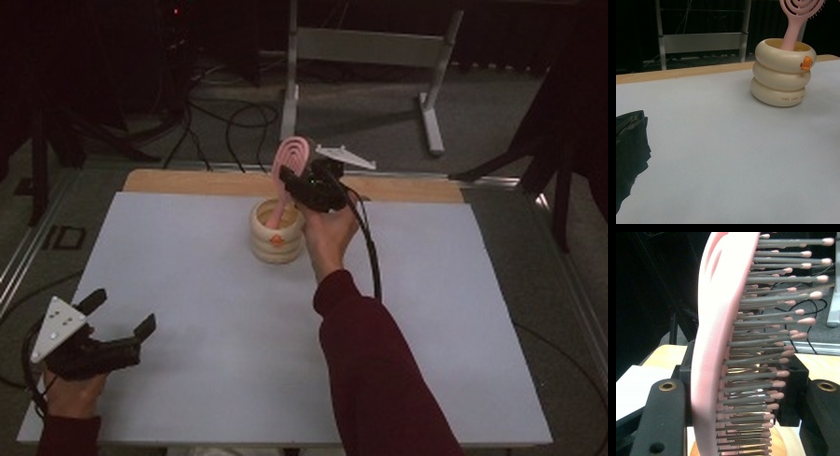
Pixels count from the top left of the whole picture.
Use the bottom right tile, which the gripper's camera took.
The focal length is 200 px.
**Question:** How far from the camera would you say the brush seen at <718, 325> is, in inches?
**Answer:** The depth is 2.4 inches.

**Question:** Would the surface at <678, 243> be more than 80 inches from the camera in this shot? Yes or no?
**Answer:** No.

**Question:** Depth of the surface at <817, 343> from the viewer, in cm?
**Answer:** Somewhere near 117.9 centimetres.

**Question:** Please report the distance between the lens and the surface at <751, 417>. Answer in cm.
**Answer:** Around 8.0 centimetres.

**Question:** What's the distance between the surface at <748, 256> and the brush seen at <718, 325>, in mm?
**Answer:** Around 22 millimetres, point to point.

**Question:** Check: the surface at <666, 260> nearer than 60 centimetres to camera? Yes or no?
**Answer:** No.

